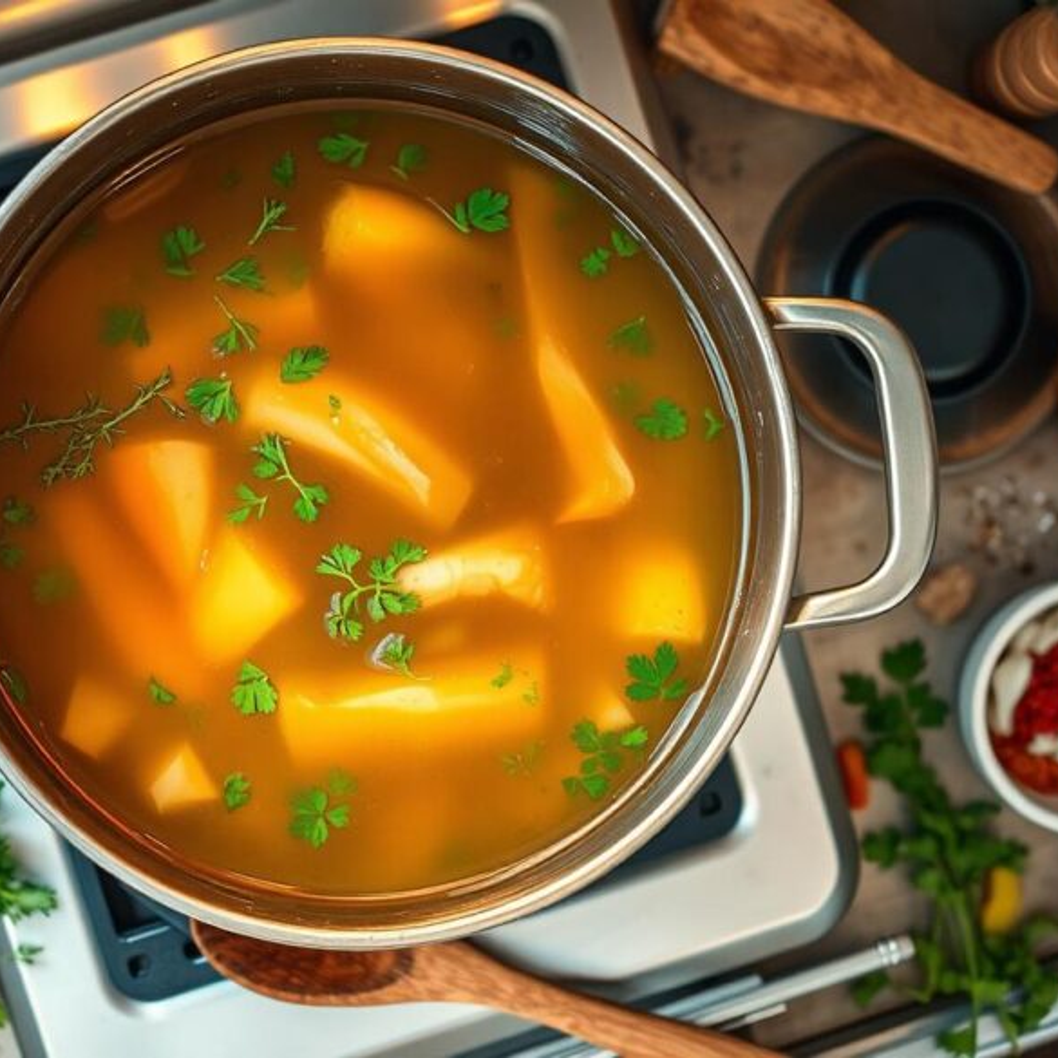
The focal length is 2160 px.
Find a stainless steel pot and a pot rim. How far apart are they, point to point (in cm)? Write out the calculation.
Stainless steel pot: pixel (566, 151), depth ~ 67.9 cm
Pot rim: pixel (756, 534), depth ~ 68.0 cm
Offset across the image ~ 13.4 cm
Depth offset = 68.0 - 67.9 = 0.1 cm
Straight-line distance = sqrt(offset across the image**2 + depth offset**2) = sqrt(13.4**2 + 0.1**2) = 13.4 cm
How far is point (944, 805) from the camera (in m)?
0.804
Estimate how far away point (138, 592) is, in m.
0.685
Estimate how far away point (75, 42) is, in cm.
74.7
